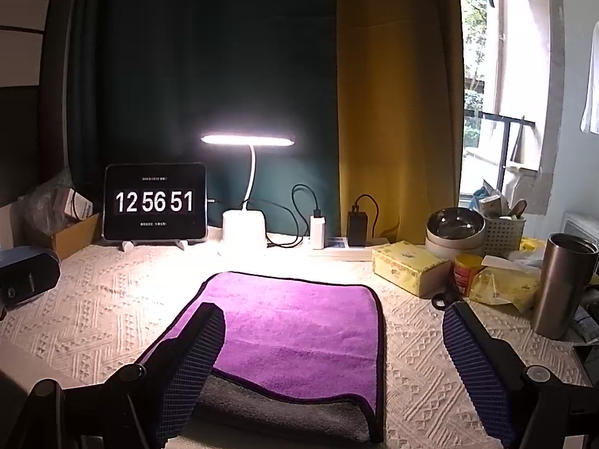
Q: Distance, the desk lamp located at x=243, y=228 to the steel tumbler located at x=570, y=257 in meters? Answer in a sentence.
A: Going straight from the desk lamp located at x=243, y=228 to the steel tumbler located at x=570, y=257 covers 0.605 meters.
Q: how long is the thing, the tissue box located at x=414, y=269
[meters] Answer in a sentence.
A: Physically, the tissue box located at x=414, y=269 is about 0.142 meters in length.
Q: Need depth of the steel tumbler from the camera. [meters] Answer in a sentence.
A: The z-distance from the camera to the steel tumbler is 0.375 meters.
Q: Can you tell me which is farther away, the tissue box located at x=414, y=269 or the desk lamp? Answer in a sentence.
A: From the camera's viewpoint, the farther of the tissue box located at x=414, y=269 and the desk lamp is the desk lamp.
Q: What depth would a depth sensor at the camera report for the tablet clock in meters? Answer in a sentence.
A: The camera sees the tablet clock at a depth of 0.661 meters.
